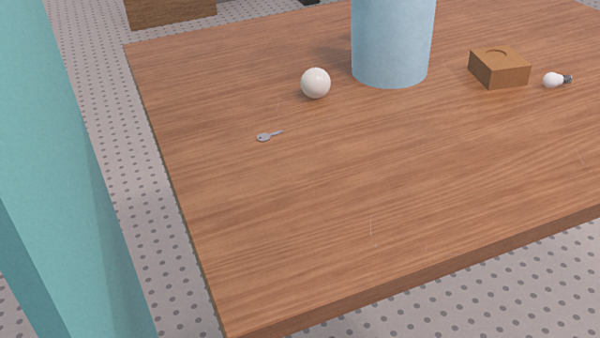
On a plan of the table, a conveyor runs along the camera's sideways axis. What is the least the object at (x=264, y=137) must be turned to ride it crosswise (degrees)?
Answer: approx. 65°
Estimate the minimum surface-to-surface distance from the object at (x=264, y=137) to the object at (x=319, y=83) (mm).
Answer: approx. 88 millimeters
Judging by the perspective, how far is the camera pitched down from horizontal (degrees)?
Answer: approx. 37°
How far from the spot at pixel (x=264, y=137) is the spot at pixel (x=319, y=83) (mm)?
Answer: approx. 128 millimeters
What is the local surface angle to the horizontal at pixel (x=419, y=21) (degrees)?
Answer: approx. 89°
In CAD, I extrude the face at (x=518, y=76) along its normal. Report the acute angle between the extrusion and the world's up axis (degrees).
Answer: approx. 90°
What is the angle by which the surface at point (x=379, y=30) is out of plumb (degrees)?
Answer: approx. 1°
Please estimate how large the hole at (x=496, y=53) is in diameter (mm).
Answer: approx. 32 millimeters
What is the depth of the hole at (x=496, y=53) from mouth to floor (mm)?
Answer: approx. 3 millimeters
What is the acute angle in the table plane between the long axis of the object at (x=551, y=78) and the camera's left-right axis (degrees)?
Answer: approx. 2°
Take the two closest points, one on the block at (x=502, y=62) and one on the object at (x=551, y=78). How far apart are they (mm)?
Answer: approx. 20 millimeters
